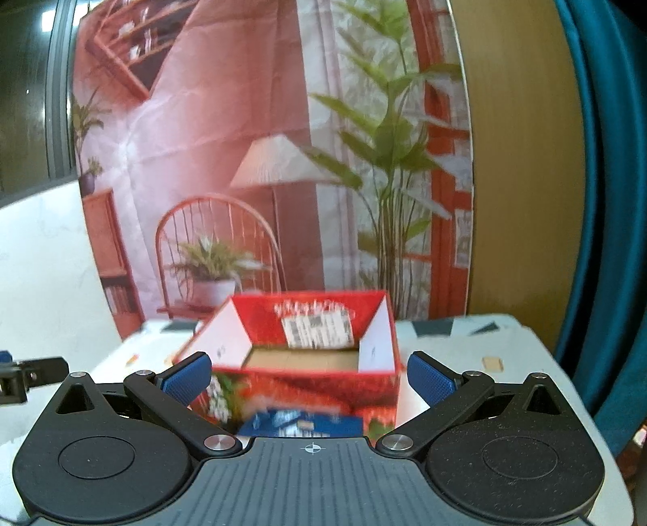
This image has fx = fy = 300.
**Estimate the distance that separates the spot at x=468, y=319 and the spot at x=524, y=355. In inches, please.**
The straight-line distance between the spot at x=468, y=319 and the spot at x=524, y=355 is 8.2 in.

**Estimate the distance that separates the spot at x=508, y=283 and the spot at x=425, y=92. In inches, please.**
The straight-line distance between the spot at x=508, y=283 and the spot at x=425, y=92 is 21.6 in.

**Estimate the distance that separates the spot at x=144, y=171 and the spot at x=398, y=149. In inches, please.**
The straight-line distance between the spot at x=144, y=171 and the spot at x=398, y=149 is 30.1 in.

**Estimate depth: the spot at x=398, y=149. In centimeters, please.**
From where the picture was taken, the spot at x=398, y=149 is about 69.2 cm away.

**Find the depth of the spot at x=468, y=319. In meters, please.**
The depth of the spot at x=468, y=319 is 0.691 m.

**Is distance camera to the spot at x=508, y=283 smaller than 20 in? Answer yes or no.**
No.

